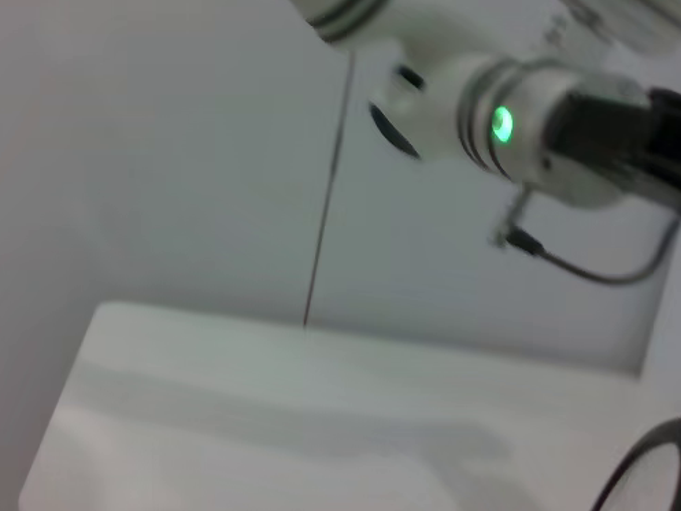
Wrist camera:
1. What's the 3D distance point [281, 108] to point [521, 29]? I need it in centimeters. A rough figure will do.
Somewhere around 24 centimeters.
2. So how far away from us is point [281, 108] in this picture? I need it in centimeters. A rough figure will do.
77 centimeters or so.
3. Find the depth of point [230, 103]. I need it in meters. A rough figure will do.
It's roughly 0.77 meters from the lens.
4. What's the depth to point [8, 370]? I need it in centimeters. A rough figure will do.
About 79 centimeters.
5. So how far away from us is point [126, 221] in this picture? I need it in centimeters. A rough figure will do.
I'd say 78 centimeters.
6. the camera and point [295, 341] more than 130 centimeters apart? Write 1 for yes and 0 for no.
0
